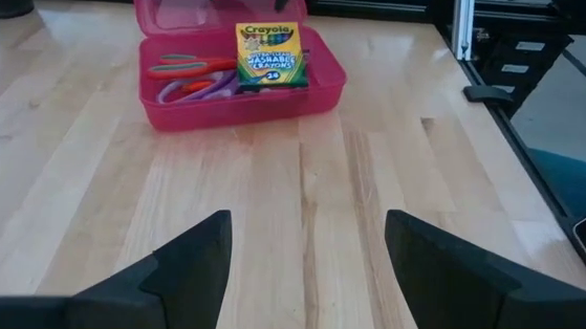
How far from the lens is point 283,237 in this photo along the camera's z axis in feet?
0.89

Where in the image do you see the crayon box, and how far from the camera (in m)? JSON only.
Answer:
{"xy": [269, 56], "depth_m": 0.366}

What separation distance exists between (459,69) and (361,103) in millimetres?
178

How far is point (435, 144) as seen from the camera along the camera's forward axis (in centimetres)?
36.5

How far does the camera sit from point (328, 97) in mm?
368

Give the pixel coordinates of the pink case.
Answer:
[322, 79]

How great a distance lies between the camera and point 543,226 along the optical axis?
0.30 metres

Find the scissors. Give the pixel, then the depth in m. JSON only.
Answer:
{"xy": [194, 71], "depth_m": 0.363}

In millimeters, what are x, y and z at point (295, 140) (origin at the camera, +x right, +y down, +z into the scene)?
(2, -24, 349)

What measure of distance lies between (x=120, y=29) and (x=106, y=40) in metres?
0.03

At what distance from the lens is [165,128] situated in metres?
0.34

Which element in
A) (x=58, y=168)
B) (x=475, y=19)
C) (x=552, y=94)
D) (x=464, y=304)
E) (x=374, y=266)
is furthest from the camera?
(x=552, y=94)

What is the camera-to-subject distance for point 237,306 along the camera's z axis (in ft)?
0.76

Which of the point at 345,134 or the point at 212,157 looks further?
the point at 345,134

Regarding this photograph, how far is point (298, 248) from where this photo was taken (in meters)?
0.27

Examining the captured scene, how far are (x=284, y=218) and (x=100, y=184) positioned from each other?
0.540 feet

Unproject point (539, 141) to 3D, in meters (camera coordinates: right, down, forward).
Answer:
(1.220, -0.111, 1.712)

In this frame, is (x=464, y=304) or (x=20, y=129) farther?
(x=20, y=129)

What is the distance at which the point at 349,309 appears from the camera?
0.780 ft

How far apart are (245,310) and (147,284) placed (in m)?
0.19
